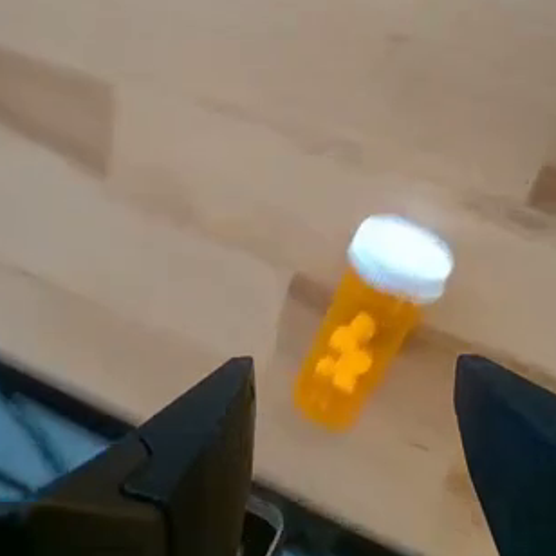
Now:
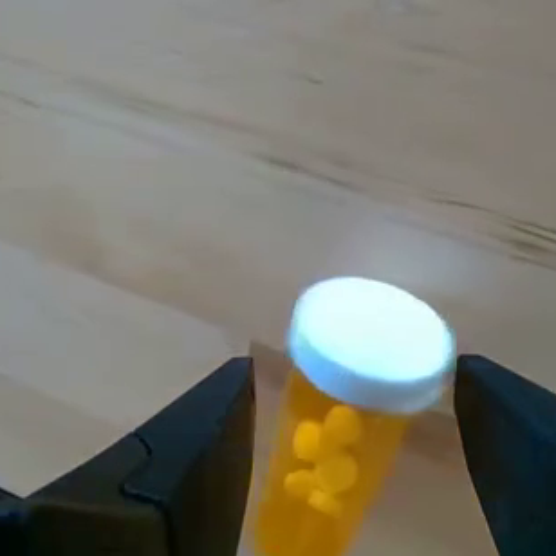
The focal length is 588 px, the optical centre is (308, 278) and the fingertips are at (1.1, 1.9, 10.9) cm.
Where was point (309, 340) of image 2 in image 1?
[360, 253]
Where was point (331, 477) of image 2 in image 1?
[350, 365]
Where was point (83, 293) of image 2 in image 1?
[177, 241]
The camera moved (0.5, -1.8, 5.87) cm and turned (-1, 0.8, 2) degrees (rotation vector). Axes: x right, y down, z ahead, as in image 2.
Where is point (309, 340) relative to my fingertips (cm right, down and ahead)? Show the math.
Match in image 1: (360, 253)
Lens distortion: small
Without the rotation = (360, 253) rotated by (1, -0.8, -2) degrees = (351, 241)
Shift in y = 241 - 340 = -99 px
Pixels from centre = 241 - 278 = -37 px
Depth = (focal length * move down - pixels from centre * move ahead) / shift = (588 * (-1.8) - (-37) * 5.87) / (-99) = (-1058.4 - (-217.19)) / (-99) = -841.21 / (-99) = 8.5 cm
Right of the camera = (x - centre x) * depth / focal length = (309 - 308) * 8.5 / 588 = 0.0 cm
Down from the camera = (y - centre y) * depth / focal length = (340 - 278) * 8.5 / 588 = 0.9 cm
From the fingertips = (right, down, depth) - fingertips = (0.0, 0.9, 8.5) - (1.1, 1.9, 10.9) = (-1.1, -1.0, -2.4) cm
Is that point where the fingertips would close? maybe
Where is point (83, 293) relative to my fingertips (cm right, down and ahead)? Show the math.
Match in image 1: (177, 241)
Lens distortion: small
Without the rotation = (177, 241) rotated by (1, -0.8, -2) degrees = (167, 235)
Shift in x = 167 - 83 = 84 px
Pixels from centre = 167 - 308 = -141 px
Depth = (focal length * move right - pixels from centre * move ahead) / shift = (588 * 0.5 - (-141) * 5.87) / 84 = (294 - (-827.67)) / 84 = 1121.67 / 84 = 13.4 cm
Right of the camera = (x - centre x) * depth / focal length = (83 - 308) * 13.4 / 588 = -5.1 cm
Down from the camera = (y - centre y) * depth / focal length = (293 - 278) * 13.4 / 588 = 0.3 cm
From the fingertips = (right, down, depth) - fingertips = (-5.1, 0.3, 13.4) - (1.1, 1.9, 10.9) = (-6.2, -1.6, 2.5) cm
Is that point where the fingertips would close? no
